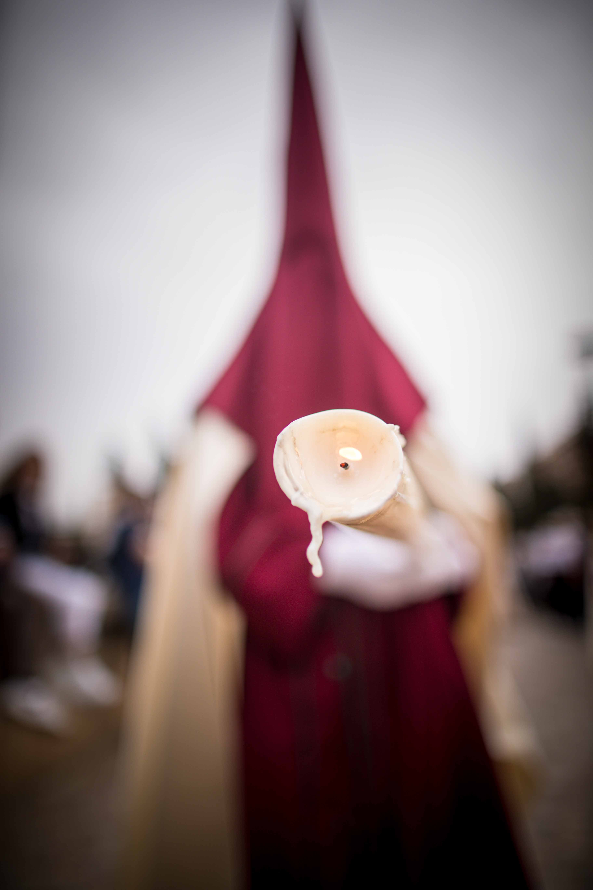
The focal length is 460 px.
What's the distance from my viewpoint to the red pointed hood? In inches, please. About 34.7 inches.
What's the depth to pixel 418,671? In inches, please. I'd estimate 37.8 inches.
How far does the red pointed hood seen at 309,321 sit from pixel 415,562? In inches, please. Best guess: 20.7 inches.
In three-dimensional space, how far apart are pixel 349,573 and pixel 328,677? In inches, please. About 9.4 inches apart.
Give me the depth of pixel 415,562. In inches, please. About 36.5 inches.
